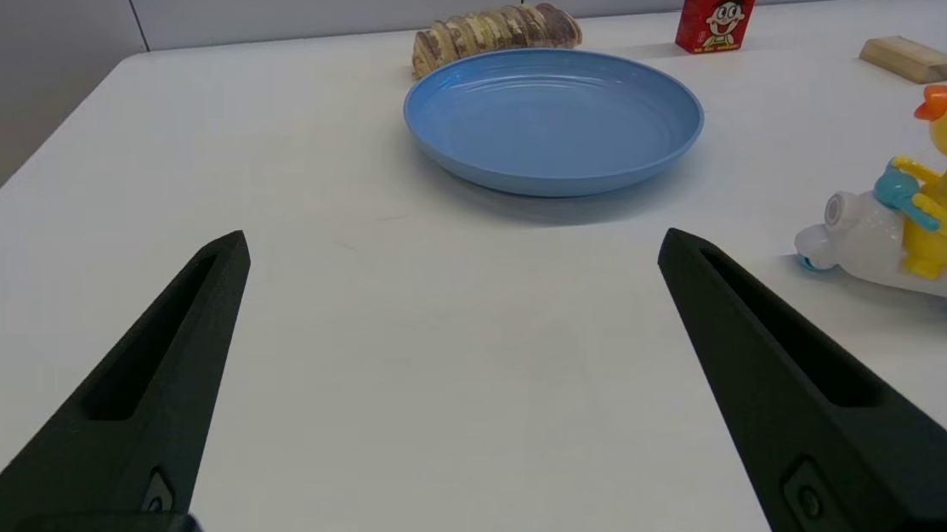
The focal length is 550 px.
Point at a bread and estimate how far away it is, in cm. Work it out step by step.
Position in the image: (496, 33)
Opposite edges: (412, 53), (574, 18)
Span in pixels = sqrt((574 - 412)^2 + (53 - 18)^2) = 166 px
Physical span: about 14.9 cm
Distance = focal length * physical span / span in pixels = 550 * 14.9 / 166 = 49.4 cm
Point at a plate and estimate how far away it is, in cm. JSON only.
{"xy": [552, 121], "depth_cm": 39.7}
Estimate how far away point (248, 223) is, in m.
0.334
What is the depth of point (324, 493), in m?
0.202
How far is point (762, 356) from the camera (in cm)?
8.5
